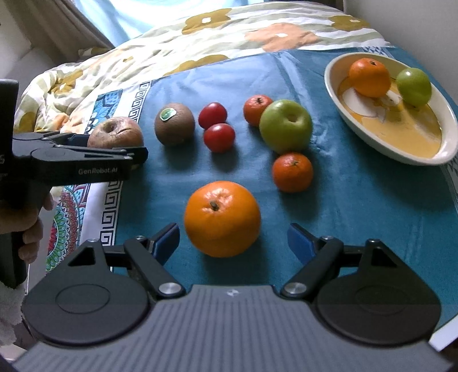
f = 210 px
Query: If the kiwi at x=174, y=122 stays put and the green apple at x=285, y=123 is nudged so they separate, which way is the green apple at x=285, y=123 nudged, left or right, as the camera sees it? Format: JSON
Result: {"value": "right"}
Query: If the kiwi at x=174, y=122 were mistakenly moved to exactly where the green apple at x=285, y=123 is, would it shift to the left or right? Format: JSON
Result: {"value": "right"}
